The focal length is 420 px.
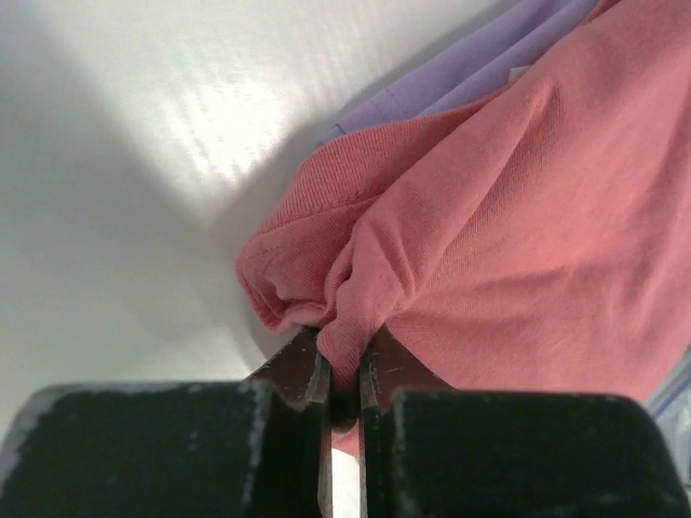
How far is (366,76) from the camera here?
6.17 inches

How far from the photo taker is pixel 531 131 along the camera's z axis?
0.528ft

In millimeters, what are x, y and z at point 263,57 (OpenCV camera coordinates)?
(-27, -66, 138)

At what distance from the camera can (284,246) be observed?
0.143m

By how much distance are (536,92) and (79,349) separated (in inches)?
7.16

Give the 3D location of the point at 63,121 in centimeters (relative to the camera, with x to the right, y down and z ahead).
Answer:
(-7.9, -3.8, 11.7)

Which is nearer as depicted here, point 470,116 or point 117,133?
point 117,133

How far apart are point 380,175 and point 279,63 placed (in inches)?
1.98

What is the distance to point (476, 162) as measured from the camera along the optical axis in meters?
0.145

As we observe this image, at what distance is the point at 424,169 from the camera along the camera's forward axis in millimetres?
146

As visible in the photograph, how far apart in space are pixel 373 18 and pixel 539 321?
5.83 inches

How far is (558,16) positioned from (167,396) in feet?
0.658

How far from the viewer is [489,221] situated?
6.35 inches

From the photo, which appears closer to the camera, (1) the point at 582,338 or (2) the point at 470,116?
(2) the point at 470,116

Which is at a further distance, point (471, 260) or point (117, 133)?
point (471, 260)

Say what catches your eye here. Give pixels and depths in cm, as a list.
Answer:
- lavender t-shirt [475, 76]: 16.3 cm
- coral-red t-shirt [518, 216]: 16.8 cm

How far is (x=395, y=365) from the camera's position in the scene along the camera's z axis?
88 mm

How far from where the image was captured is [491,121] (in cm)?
15.1
